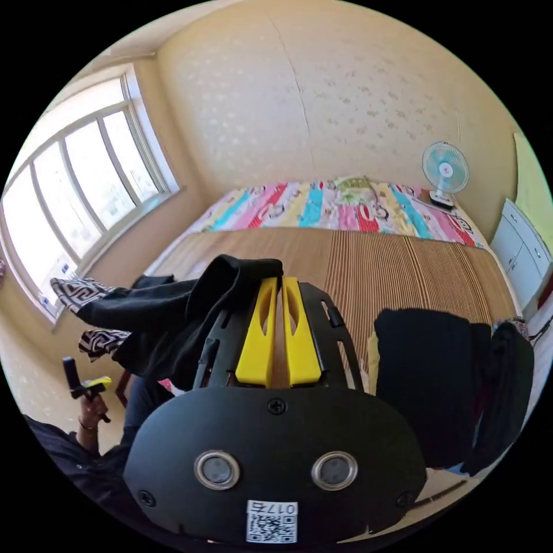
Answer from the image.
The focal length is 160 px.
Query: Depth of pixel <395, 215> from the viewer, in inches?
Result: ~31.4 in
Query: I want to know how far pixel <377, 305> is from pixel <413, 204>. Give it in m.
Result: ~0.971 m
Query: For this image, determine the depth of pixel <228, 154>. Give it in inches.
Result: ~54.4 in
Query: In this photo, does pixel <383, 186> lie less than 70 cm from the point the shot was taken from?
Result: No
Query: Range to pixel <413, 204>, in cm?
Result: ~83.7 cm
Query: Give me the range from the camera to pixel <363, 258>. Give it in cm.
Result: ~64.0 cm
